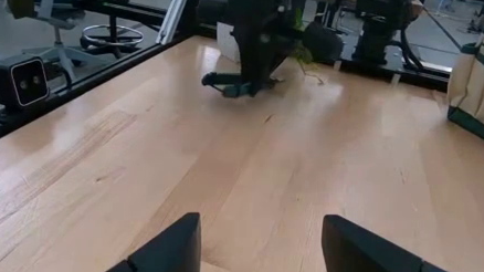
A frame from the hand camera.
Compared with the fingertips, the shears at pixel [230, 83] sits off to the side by 0.016 meters to the left.
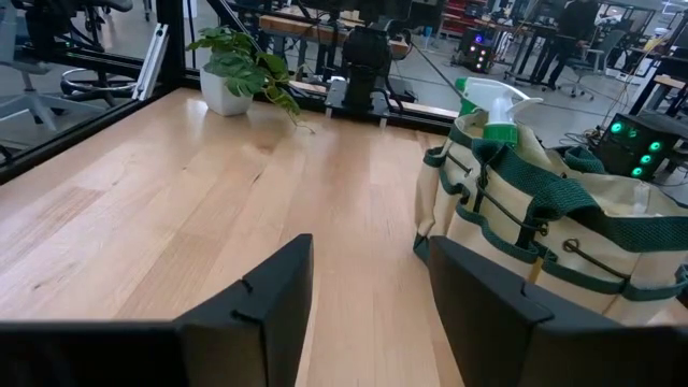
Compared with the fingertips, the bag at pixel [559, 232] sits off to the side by 0.125 meters to the right.
